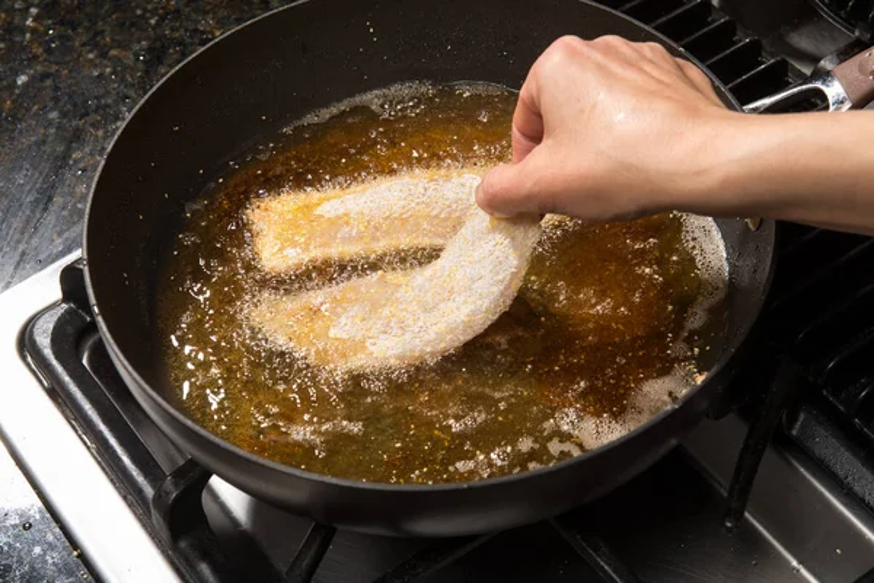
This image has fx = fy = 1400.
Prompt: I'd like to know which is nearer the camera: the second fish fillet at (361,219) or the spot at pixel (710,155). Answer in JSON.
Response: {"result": "spot at pixel (710,155)"}

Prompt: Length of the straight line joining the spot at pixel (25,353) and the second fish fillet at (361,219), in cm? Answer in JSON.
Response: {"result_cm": 16.3}

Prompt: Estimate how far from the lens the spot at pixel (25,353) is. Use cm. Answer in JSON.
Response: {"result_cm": 62.9}

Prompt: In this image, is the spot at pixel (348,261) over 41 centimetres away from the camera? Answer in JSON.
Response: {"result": true}

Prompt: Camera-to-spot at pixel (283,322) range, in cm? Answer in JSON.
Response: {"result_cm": 60.4}

